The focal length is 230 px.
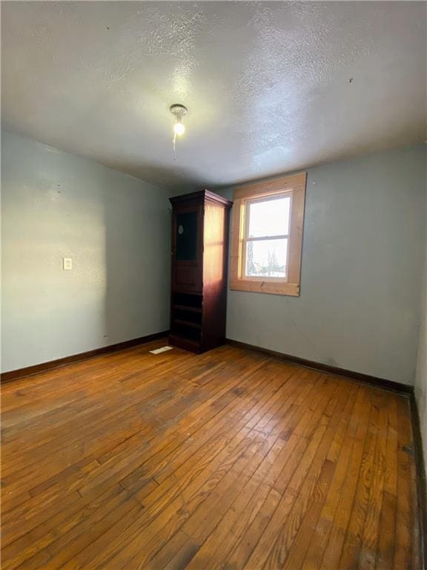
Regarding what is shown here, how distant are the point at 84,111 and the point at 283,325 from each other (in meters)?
2.87

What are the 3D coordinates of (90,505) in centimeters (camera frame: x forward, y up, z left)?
(106, -103, 58)

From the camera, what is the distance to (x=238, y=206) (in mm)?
3234

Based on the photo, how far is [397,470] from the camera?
1299 mm

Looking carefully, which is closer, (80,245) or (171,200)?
(80,245)

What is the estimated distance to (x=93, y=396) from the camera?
1968mm

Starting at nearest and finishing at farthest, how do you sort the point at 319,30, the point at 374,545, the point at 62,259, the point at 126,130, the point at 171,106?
the point at 374,545 → the point at 319,30 → the point at 171,106 → the point at 126,130 → the point at 62,259

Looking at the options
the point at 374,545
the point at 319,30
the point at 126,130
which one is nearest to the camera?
the point at 374,545

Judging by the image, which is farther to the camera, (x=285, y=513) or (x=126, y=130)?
(x=126, y=130)

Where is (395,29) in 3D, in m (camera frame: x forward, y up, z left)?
(1.10, 1.24, -0.88)

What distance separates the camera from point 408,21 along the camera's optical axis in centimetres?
106

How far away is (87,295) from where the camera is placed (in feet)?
8.99

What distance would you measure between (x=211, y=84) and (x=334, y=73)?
74cm

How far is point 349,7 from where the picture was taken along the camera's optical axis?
3.34ft

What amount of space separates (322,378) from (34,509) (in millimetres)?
2385

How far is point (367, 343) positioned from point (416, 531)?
1573mm

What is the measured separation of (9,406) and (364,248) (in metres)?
3.46

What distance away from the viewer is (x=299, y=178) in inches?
106

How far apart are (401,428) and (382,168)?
2.28m

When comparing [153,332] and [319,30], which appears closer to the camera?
[319,30]

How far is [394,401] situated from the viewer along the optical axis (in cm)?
202

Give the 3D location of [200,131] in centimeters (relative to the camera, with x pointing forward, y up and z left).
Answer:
(197, 133, 11)

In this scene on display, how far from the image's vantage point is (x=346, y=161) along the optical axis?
2402mm
